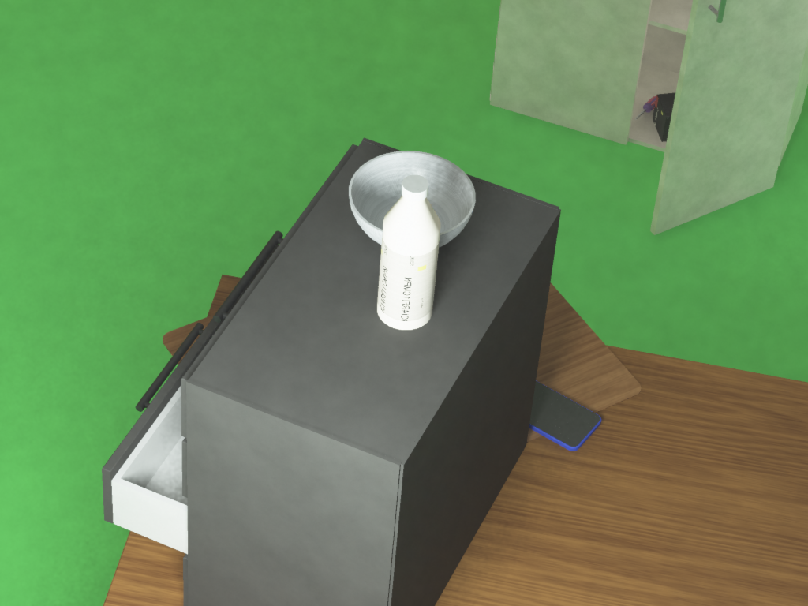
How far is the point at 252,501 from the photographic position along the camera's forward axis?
111.03 inches

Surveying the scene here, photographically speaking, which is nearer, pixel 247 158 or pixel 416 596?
pixel 416 596

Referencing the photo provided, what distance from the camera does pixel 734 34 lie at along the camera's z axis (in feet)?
13.878

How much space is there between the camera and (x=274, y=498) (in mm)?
2798

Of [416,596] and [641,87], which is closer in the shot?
[416,596]

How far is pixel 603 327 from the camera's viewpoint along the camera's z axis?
4.340 metres

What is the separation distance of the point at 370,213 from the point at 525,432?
1.565 ft

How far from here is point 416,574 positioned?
9.556ft

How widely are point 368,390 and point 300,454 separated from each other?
4.19 inches

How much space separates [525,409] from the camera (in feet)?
10.460

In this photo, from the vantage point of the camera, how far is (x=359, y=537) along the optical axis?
2776 millimetres

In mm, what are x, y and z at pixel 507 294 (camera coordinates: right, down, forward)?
(124, -10, 2853)

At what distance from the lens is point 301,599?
2.909 m

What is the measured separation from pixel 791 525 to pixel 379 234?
767 millimetres

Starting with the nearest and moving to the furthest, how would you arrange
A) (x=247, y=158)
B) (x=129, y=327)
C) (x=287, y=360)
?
1. (x=287, y=360)
2. (x=129, y=327)
3. (x=247, y=158)

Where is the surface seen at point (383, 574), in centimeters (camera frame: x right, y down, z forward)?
(-2.5, 31.8, 280.3)

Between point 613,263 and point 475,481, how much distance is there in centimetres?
147.0
